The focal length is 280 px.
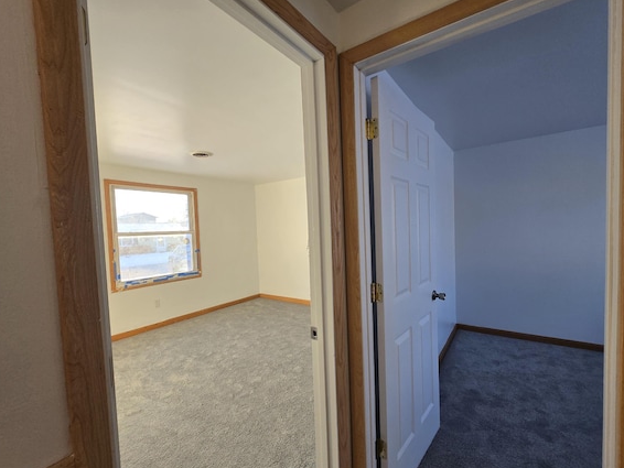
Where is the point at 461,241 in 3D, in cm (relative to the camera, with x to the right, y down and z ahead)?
(191, 10, 345)

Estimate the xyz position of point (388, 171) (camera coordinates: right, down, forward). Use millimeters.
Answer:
(361, -290, 1290)

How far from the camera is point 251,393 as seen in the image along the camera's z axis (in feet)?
7.59

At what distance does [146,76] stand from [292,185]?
3500 mm

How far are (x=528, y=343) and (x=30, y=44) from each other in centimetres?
413

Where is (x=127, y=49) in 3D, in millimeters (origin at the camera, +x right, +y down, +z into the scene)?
(-888, -893, 1422)

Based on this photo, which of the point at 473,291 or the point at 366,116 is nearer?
the point at 366,116

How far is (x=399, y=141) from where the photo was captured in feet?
4.66

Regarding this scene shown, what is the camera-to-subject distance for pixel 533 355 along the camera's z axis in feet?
8.83

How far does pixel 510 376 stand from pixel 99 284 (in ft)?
10.0

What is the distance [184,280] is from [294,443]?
3303 millimetres

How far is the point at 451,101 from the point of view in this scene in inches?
80.2

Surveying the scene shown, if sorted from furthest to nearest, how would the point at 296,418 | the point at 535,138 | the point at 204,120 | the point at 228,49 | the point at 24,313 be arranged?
the point at 535,138, the point at 204,120, the point at 296,418, the point at 228,49, the point at 24,313

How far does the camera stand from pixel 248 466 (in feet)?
5.22

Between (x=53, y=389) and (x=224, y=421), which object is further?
(x=224, y=421)

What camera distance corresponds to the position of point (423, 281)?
1.62 metres

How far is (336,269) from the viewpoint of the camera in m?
1.16

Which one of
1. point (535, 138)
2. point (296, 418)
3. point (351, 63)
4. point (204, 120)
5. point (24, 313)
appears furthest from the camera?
point (535, 138)

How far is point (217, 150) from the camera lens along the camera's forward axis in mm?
3163

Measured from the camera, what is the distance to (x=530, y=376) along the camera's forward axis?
2330 mm

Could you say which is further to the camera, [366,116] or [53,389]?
[366,116]

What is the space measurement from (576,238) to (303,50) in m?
3.41

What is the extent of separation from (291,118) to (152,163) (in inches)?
89.9
